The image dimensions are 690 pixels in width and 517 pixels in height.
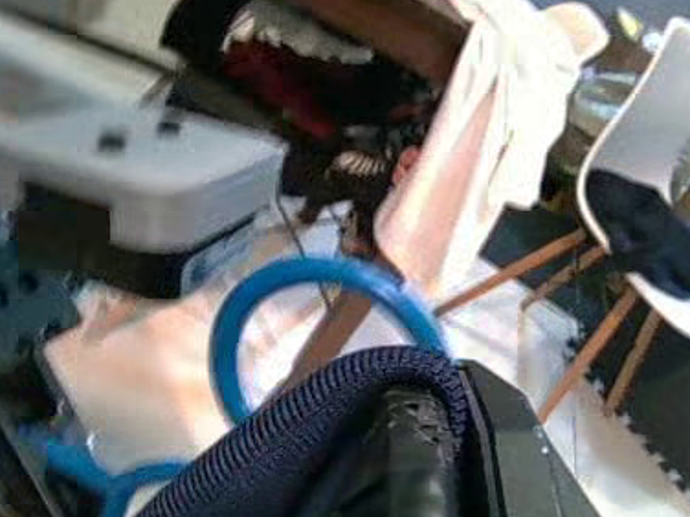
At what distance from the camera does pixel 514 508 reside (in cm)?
7.2

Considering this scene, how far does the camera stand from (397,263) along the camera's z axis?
0.880 meters

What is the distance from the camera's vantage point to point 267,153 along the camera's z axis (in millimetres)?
154

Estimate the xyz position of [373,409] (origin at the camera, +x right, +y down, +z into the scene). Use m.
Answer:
(0.004, 0.020, 0.094)

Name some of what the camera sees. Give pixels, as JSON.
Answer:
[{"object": "hanger", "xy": [230, 330]}]

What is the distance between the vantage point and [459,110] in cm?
79.9

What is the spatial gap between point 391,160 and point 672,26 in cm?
70.3

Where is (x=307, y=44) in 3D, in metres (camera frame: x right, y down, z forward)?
(-0.059, -0.338, 1.189)

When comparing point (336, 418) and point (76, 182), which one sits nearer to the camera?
point (336, 418)

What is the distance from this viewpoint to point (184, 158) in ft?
0.463

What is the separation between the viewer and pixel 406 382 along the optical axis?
9.3cm

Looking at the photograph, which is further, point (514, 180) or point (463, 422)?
point (514, 180)

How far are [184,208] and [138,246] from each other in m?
0.011

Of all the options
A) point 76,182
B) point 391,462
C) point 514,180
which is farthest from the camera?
point 514,180

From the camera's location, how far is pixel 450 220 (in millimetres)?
837

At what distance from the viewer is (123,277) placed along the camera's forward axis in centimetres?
13.9

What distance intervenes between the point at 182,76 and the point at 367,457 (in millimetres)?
1002

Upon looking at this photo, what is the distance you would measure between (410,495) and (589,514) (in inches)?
0.80
